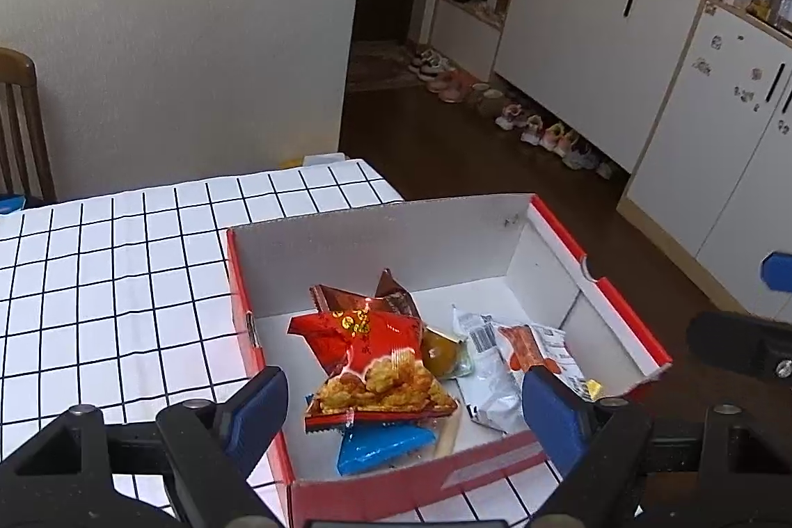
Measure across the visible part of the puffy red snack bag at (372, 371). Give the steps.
Real size ≈ 7.3 cm
Opposite edges: (367, 310), (377, 421)
Apparent size = √((377 - 367)² + (421 - 310)²) = 111 px
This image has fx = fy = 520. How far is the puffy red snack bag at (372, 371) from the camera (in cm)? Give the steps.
Depth = focal length · real size / apparent size = 520 · 7.3 / 111 = 34.2 cm
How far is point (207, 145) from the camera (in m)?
1.272
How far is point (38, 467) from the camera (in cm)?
6.9
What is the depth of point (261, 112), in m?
1.292
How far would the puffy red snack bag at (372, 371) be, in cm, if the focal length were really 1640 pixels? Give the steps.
Depth = focal length · real size / apparent size = 1640 · 7.3 / 111 = 107.9 cm
